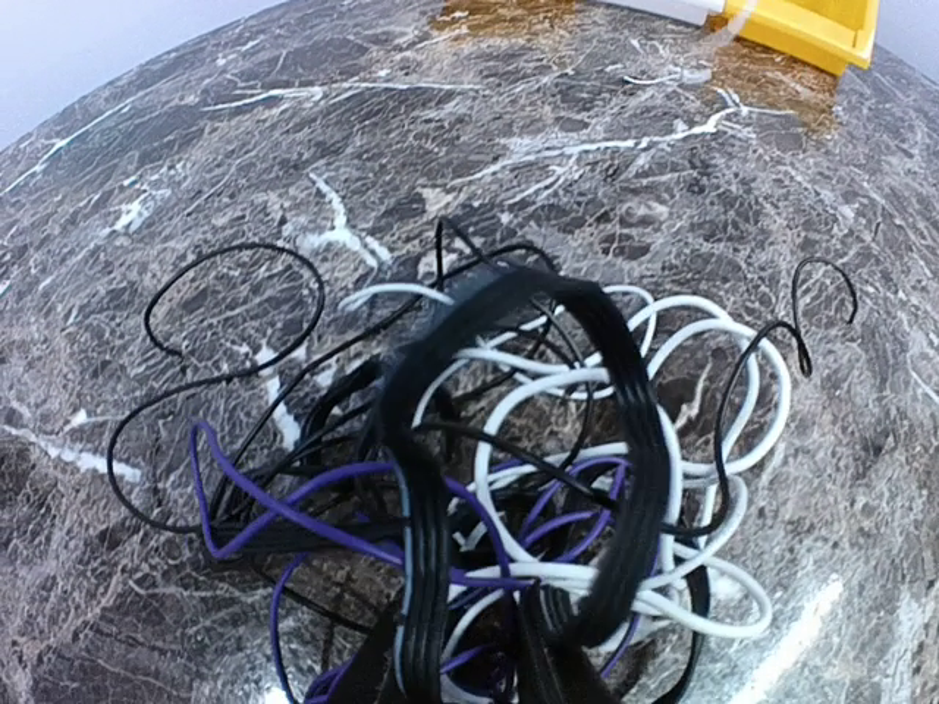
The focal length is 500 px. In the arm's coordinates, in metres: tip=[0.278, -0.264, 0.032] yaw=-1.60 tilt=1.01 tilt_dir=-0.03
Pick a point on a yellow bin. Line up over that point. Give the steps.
Yellow bin: pixel (826, 33)
Where the gripper would land: (470, 626)
Gap right in the image: about 0.273 m
Gap up in the image: about 0.322 m
Image right, in the arm's axes = (cos(yaw), sin(yaw)) = (cos(-1.60), sin(-1.60)) = (-0.029, -1.000)
Image up, in the arm's axes = (-sin(yaw), cos(yaw)) = (1.000, -0.029)
Move = gap right * image right + gap up * image up = 0.273 * (-0.029, -1.000) + 0.322 * (1.000, -0.029) = (0.314, -0.282) m
Target = tip + move = (0.278, -0.264) + (0.314, -0.282) = (0.592, -0.546) m
Length of the move = sqrt(0.314^2 + (-0.282)^2) = 0.422 m
Lined up before moving (within 0.02 m)? 0.422 >= 0.02, so no
